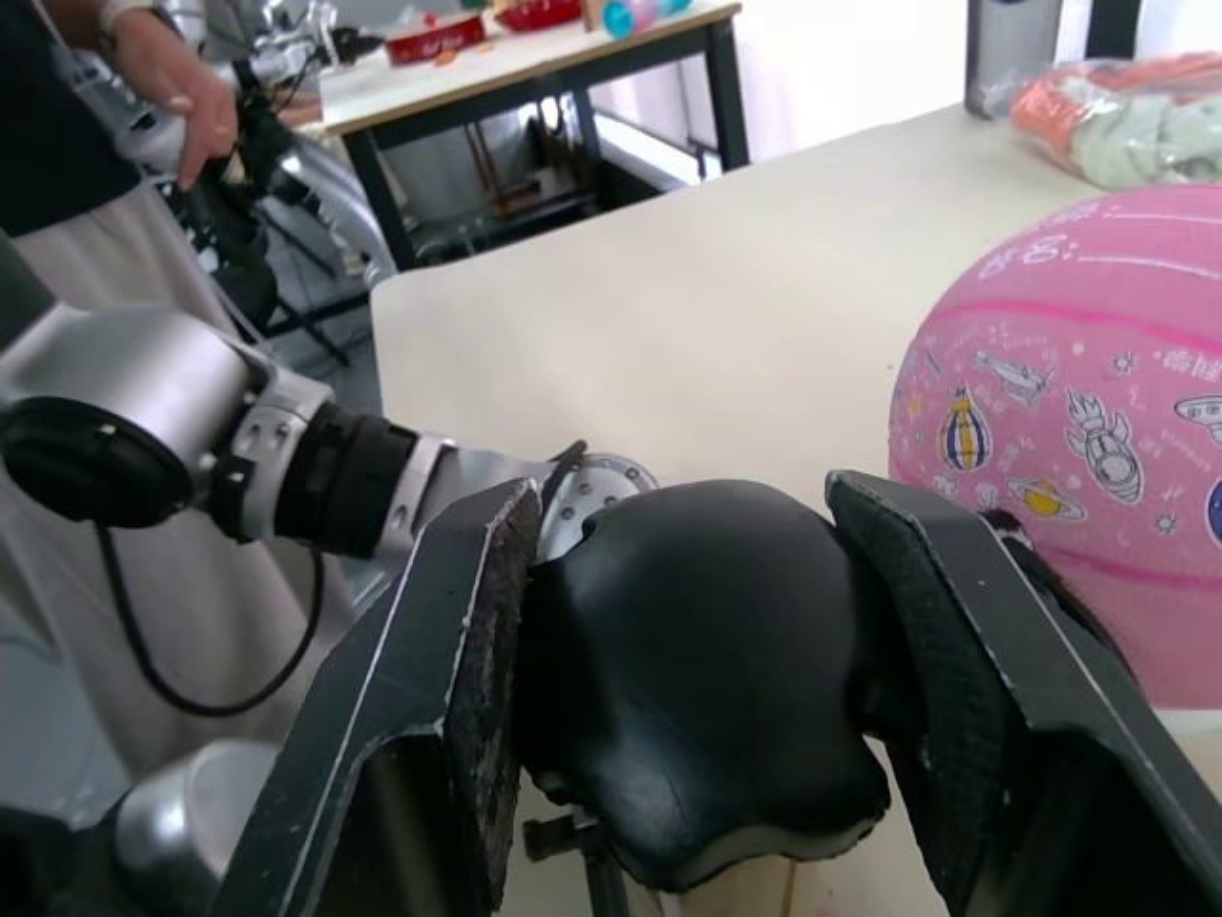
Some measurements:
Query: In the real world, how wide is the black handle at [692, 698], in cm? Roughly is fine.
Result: 4cm, roughly.
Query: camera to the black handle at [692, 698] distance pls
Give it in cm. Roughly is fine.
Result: The black handle at [692, 698] sits about 7cm away.
